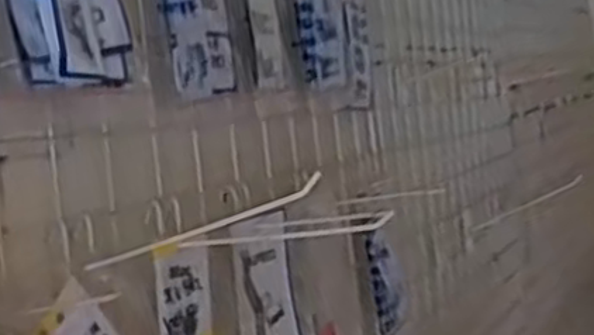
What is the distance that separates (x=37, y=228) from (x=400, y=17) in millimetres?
711

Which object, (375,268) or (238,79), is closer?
(238,79)

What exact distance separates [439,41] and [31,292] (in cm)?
91.2

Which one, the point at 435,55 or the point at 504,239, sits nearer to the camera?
the point at 435,55

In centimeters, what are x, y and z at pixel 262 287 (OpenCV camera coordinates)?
(-3.0, 10.4, 77.8)

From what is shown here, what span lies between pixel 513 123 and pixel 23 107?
1238 mm

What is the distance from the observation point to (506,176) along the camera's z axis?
159.9cm

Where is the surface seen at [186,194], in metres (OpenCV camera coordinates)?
(-0.089, 0.022, 0.718)

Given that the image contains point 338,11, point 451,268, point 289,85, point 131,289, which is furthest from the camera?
point 451,268

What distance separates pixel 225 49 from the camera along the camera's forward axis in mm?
742

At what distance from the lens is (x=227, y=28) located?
74.3 cm

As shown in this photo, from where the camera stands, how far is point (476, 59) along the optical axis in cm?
148.2

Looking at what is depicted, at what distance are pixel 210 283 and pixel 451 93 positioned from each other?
2.470ft

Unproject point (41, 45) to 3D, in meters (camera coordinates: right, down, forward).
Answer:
(-0.156, -0.075, 0.538)

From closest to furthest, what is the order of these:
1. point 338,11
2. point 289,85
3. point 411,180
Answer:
point 289,85 < point 338,11 < point 411,180

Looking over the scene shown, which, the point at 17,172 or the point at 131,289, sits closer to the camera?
the point at 17,172

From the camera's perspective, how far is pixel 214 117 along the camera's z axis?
0.748 meters

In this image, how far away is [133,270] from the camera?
637 millimetres

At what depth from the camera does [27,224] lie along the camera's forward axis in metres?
0.569

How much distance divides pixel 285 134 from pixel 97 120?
268 mm

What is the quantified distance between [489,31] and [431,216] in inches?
17.57

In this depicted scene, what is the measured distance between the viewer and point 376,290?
39.95 inches

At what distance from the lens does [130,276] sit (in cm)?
63.4
